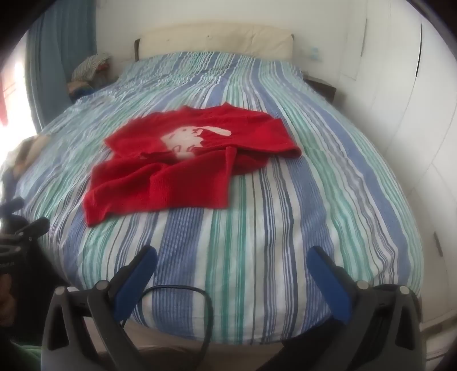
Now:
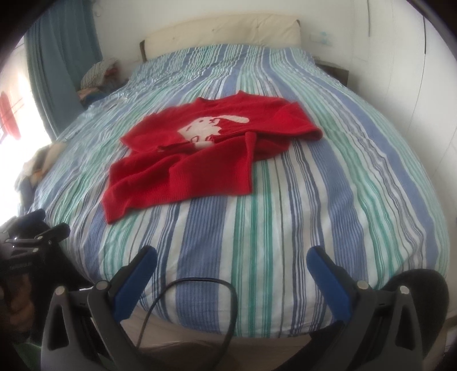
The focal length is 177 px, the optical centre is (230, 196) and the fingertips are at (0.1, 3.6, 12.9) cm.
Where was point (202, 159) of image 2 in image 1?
[182, 171]
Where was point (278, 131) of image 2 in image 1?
[258, 148]
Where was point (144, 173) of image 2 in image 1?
[126, 179]
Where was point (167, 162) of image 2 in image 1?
[148, 170]
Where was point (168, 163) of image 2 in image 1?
[149, 171]
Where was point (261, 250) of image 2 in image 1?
[234, 263]
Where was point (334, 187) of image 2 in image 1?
[308, 205]
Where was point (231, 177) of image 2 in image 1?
[209, 190]
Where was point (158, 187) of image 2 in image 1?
[138, 195]
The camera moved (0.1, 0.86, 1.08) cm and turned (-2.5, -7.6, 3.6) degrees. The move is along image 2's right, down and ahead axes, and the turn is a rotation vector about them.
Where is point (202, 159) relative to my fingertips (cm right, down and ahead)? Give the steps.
In image 1: (182, 171)
Lens distortion: small
With the camera's turn undone = (182, 171) rotated by (2.5, 7.6, -3.6) degrees = (205, 166)
Disparity in y = 166 - 159 = 7 px, too small to triangulate
Depth ≈ 26.7 cm
Right of the camera = (x - centre x) * depth / focal length = (202 - 230) * 26.7 / 177 = -4.2 cm
Down from the camera = (y - centre y) * depth / focal length = (159 - 196) * 26.7 / 177 = -5.6 cm
From the fingertips = (right, down, depth) - fingertips = (-4.2, -5.6, 26.7) - (0.1, 3.6, 12.9) = (-4.3, -9.2, 13.8) cm
Between the fingers? no
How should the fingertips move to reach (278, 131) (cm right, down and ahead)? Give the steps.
In image 1: (258, 148)
Lens distortion: small
With the camera's turn undone = (258, 148) rotated by (2.5, 7.6, -3.6) degrees = (280, 136)
Disparity in y = 136 - 131 = 5 px, too small to triangulate
Depth ≈ 30.2 cm
Right of the camera ≈ 8.9 cm
Down from the camera ≈ -12.0 cm
From the fingertips = (right, down, depth) - fingertips = (8.9, -12.0, 30.2) - (0.1, 3.6, 12.9) = (8.8, -15.6, 17.3) cm
Between the fingers? no
